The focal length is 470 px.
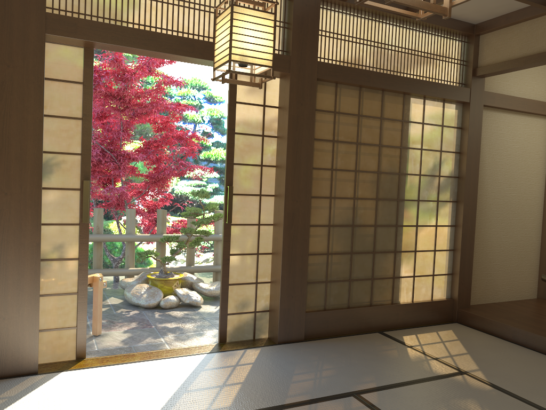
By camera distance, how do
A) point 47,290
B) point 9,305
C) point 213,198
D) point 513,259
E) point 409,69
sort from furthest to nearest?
1. point 213,198
2. point 513,259
3. point 409,69
4. point 47,290
5. point 9,305

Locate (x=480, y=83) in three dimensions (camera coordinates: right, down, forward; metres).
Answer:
(2.10, -1.23, 4.78)

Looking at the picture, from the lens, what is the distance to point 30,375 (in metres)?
3.10

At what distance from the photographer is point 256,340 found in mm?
4017

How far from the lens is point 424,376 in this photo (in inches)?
133

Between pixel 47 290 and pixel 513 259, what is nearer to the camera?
pixel 47 290

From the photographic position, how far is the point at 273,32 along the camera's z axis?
217 cm

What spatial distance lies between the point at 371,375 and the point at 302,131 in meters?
1.95

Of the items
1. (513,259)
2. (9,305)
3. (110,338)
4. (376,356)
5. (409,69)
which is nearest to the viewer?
(9,305)

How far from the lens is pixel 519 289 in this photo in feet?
17.6

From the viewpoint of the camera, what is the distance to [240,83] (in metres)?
2.22

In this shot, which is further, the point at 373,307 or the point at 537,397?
the point at 373,307

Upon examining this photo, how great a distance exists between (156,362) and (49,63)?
222 centimetres

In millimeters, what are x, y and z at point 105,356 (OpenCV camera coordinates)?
(-1242, 1123, 3501)

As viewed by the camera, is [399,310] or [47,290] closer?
[47,290]

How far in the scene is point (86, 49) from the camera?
3329 mm

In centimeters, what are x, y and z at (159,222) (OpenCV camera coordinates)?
(-149, 24, 624)

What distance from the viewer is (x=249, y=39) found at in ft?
6.96

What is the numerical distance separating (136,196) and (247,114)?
3697mm

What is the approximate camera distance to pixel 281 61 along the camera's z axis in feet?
12.4

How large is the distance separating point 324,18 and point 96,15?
6.10 feet

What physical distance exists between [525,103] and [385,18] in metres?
1.96

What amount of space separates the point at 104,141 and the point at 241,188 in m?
3.28
